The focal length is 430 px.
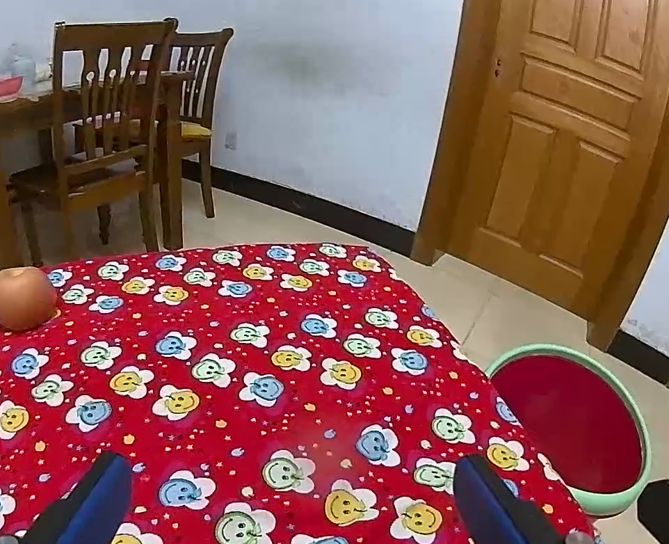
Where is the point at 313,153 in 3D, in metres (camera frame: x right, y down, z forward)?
(-0.091, -0.574, 2.011)

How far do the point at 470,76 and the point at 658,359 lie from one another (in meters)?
1.378

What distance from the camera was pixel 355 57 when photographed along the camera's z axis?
171.7cm

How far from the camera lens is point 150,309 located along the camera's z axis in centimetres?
41.6

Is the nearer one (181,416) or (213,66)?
(181,416)

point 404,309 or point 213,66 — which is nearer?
point 404,309

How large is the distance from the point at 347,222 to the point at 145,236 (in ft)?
3.128

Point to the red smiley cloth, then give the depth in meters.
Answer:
(232, 435), 0.293 meters

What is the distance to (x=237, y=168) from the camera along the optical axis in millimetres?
2288

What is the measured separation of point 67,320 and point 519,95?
5.979ft

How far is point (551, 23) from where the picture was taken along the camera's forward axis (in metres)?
1.408

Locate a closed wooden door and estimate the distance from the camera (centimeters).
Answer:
(573, 87), 146.5 centimeters

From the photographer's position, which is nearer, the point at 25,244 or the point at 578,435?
the point at 578,435

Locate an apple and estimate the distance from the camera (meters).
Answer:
[21, 297], 0.341 meters

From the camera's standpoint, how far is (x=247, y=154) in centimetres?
221.2

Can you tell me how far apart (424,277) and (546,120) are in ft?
2.904

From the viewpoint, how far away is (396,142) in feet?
5.851

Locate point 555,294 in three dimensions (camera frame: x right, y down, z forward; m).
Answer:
(1.024, 0.071, 1.796)

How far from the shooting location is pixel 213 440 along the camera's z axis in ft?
0.934

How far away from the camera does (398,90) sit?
1.685 metres
